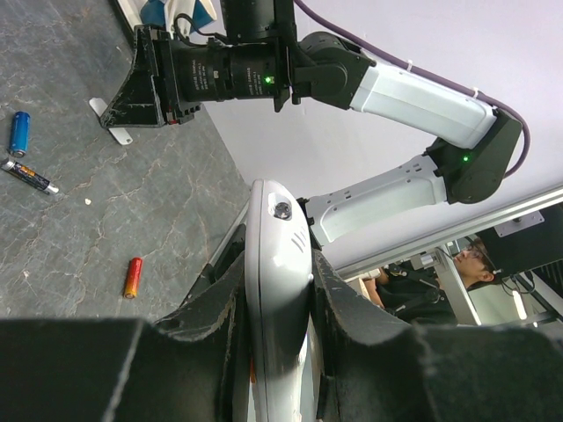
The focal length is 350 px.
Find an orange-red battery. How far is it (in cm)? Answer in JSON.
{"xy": [135, 265], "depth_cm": 34.5}
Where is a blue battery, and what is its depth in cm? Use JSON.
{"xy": [20, 125], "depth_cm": 28.2}
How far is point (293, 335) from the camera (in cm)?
10.2
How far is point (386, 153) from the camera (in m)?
0.791
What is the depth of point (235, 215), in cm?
66.5
